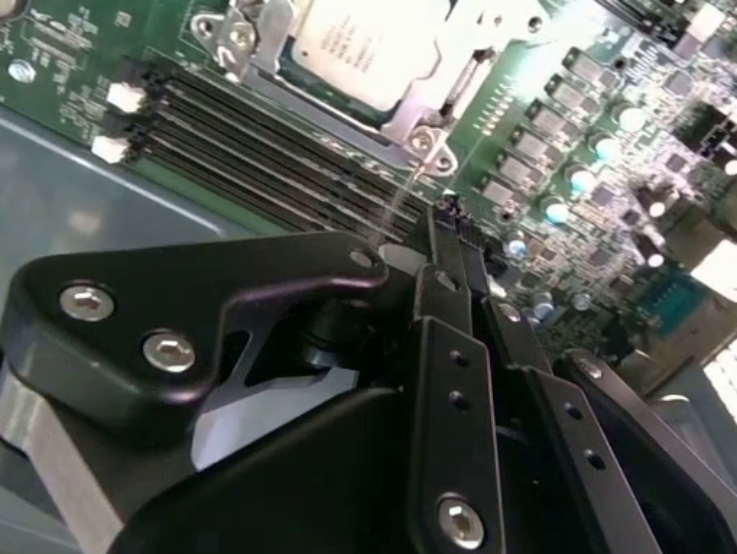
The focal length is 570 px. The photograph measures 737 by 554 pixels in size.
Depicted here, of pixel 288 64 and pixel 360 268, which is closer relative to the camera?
pixel 360 268

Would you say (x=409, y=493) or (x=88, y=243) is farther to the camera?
(x=88, y=243)

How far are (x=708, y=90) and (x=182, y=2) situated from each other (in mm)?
180

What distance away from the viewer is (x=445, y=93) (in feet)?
0.63

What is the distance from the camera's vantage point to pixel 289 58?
191 millimetres

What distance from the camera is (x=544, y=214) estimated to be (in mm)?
212

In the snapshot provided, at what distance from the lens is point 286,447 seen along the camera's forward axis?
73mm

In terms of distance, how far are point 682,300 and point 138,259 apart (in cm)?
21.0

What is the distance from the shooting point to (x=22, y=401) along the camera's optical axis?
0.07 m

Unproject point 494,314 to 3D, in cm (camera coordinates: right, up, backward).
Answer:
(2.7, -0.8, -12.1)

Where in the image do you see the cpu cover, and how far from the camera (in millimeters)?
(427, 101), 194 millimeters

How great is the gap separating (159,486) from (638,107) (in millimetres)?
188

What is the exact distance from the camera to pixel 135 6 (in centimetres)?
19.3

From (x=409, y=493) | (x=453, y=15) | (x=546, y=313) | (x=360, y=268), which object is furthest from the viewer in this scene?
(x=546, y=313)

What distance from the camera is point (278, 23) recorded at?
0.18 metres

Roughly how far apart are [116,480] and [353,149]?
162 millimetres

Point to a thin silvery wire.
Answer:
(403, 184)

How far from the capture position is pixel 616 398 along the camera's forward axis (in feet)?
0.35

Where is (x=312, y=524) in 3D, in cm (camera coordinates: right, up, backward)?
(-0.6, -2.8, -6.4)
